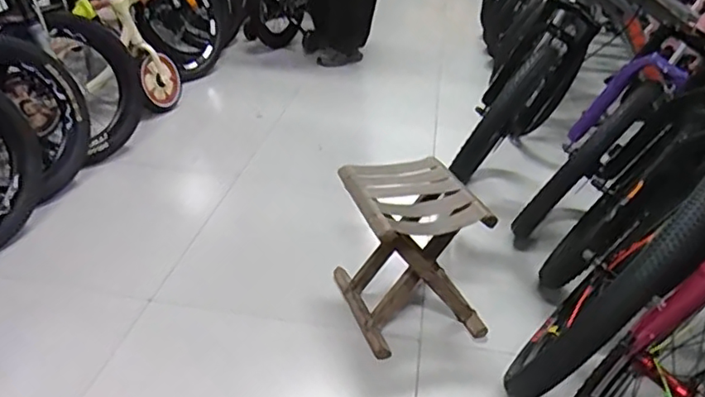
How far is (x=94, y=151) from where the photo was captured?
5.591 ft

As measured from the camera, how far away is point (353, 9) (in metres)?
2.519

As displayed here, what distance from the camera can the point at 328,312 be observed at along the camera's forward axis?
1264mm

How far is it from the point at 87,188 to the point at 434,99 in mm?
1298

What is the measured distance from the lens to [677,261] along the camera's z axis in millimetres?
731

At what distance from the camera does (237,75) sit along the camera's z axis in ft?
7.829

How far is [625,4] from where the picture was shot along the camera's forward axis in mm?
1372

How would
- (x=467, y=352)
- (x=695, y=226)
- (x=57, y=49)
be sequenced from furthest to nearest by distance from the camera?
(x=57, y=49), (x=467, y=352), (x=695, y=226)

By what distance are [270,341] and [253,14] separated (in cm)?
195.2

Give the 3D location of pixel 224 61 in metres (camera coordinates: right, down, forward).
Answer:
(-0.554, -0.593, 2.480)

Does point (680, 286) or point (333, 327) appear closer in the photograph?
point (680, 286)

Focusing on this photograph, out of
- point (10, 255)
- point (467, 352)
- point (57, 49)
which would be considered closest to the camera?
point (467, 352)

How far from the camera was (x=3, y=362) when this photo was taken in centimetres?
115.3

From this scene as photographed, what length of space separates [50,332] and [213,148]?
2.798 feet

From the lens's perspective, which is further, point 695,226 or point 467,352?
point 467,352

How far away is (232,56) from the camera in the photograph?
2520 mm

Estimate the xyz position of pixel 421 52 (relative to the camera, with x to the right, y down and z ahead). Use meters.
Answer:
(0.321, -0.679, 2.664)

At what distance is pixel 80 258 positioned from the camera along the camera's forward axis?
1443 millimetres

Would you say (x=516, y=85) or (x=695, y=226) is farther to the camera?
(x=516, y=85)

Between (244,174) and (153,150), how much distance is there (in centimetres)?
39.8

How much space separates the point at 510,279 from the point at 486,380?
0.357 meters

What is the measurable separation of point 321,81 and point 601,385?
1.600 m

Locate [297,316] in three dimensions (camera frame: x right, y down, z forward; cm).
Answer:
(-12.0, 25.8, 125.3)
